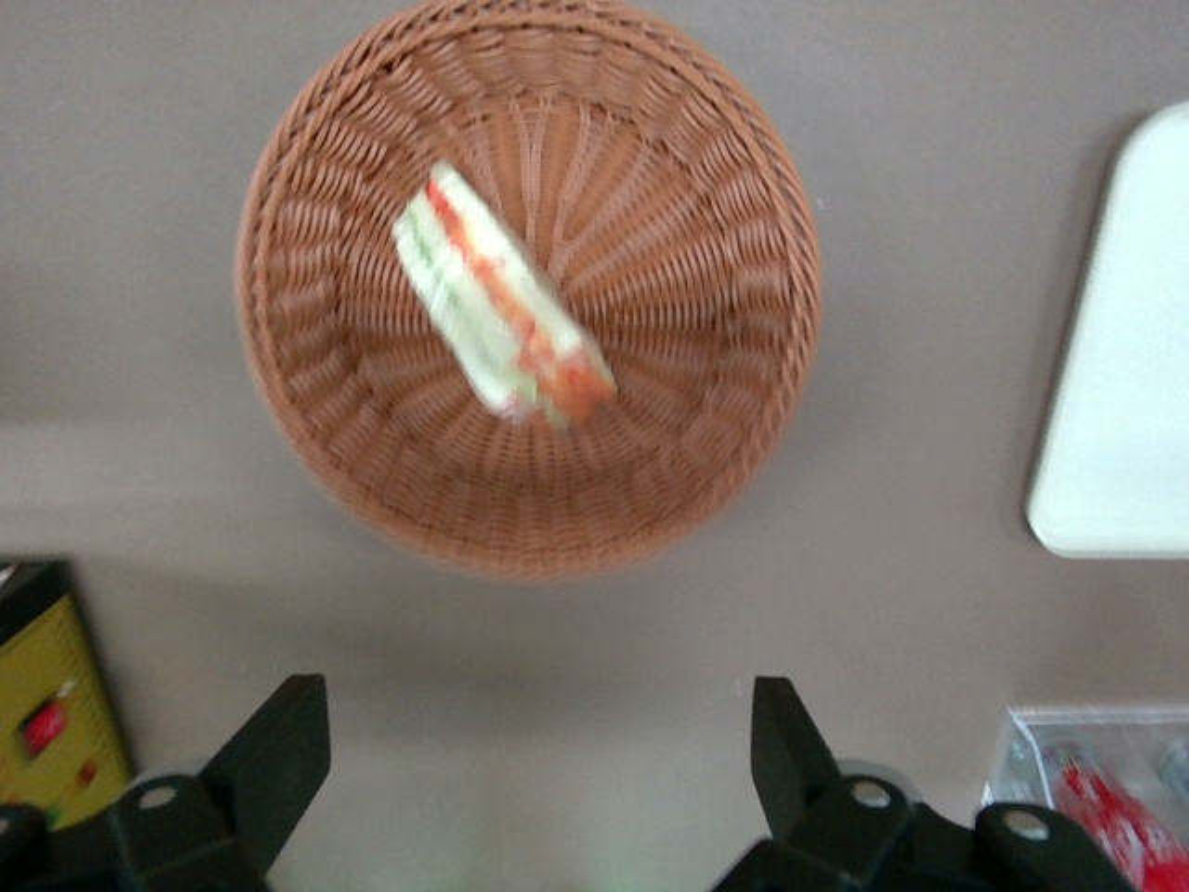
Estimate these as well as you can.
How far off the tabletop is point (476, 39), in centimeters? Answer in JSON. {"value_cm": 4.4}
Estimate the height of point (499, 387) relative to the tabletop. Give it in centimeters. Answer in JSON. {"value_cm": 13.3}
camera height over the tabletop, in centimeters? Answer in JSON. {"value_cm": 42.1}
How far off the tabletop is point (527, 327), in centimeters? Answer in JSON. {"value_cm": 12.0}
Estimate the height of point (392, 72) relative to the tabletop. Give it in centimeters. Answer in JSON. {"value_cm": 4.6}
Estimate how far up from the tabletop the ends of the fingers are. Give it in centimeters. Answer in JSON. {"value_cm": 28.6}
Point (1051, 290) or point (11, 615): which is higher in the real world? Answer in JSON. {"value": "point (11, 615)"}
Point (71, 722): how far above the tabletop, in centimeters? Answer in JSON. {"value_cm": 4.7}
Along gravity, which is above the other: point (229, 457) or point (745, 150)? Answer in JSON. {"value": "point (745, 150)"}
